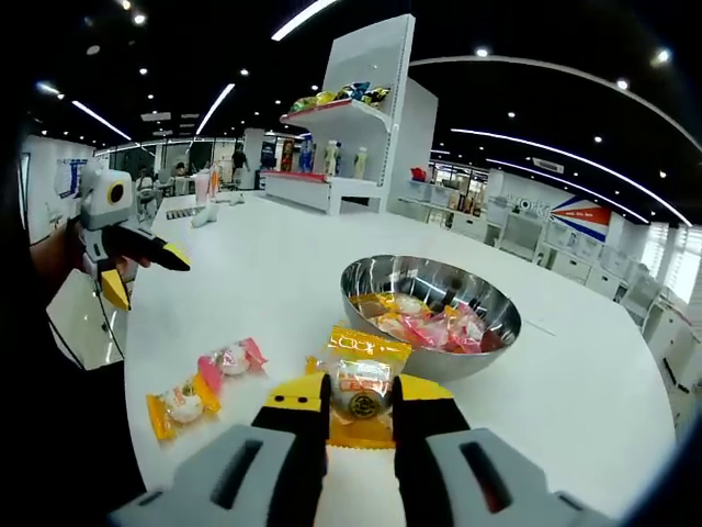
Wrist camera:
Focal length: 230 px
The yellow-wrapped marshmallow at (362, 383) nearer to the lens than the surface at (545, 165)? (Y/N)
Y
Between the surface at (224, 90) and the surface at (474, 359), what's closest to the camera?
Pretty sure it's the surface at (474, 359).
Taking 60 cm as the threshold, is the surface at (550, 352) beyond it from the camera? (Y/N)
N
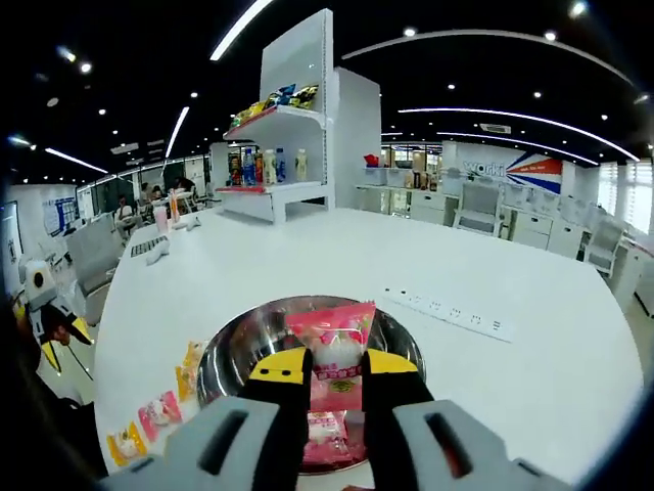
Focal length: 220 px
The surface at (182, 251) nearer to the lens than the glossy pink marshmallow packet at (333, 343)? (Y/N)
N
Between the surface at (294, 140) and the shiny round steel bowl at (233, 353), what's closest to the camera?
Pretty sure it's the shiny round steel bowl at (233, 353).
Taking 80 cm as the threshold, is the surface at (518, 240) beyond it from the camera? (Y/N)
Y
